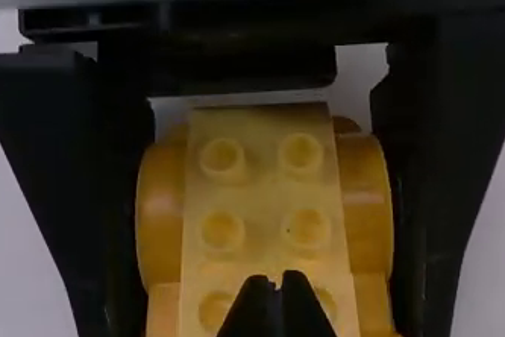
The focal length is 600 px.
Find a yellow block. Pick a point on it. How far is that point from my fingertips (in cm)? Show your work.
Where the fingertips would meet: at (277, 307), depth ≈ 9.5 cm
Yellow block: at (263, 196), depth ≈ 11.6 cm
Forward = object depth - fingertip depth = 11.6 - 9.5 = 2.1 cm
Right of the fingertips ≈ -0.3 cm
Down from the fingertips ≈ -1.4 cm
Distance = √(forward² + right² + down²) = √(2.1² + (-0.3)² + (-1.4)²) = 2.5 cm
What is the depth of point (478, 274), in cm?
15.0
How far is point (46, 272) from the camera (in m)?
0.150
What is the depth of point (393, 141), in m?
0.128
